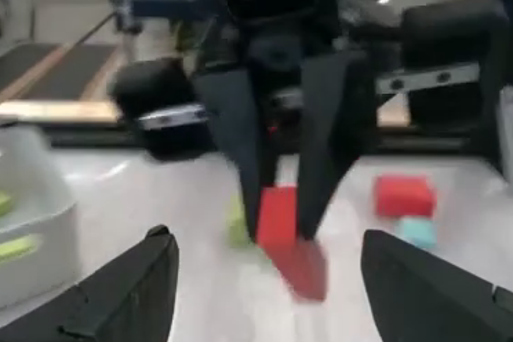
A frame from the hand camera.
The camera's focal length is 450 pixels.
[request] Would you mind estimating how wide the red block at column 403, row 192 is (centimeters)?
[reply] Around 6.4cm
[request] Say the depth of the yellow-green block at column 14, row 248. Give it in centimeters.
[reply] Around 36.1cm
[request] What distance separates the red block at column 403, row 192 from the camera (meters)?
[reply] Around 0.492m
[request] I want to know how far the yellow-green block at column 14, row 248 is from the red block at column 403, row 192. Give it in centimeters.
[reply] Around 39.1cm
